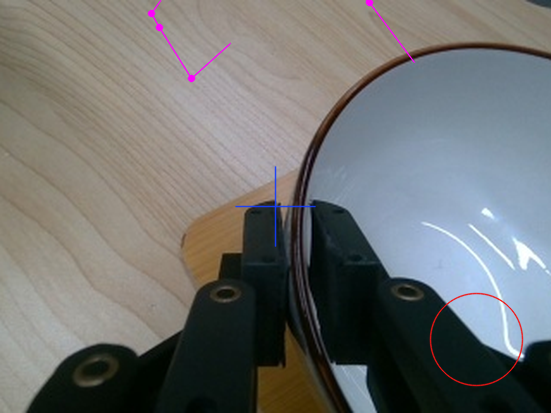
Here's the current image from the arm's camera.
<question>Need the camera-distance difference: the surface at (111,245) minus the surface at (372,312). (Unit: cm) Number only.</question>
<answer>7.1</answer>
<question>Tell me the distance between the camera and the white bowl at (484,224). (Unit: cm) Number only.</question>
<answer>13.5</answer>
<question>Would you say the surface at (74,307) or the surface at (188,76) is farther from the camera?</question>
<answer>surface at (188,76)</answer>
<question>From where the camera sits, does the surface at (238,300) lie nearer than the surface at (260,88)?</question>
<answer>Yes</answer>
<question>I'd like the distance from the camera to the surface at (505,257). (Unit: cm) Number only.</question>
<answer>13.5</answer>
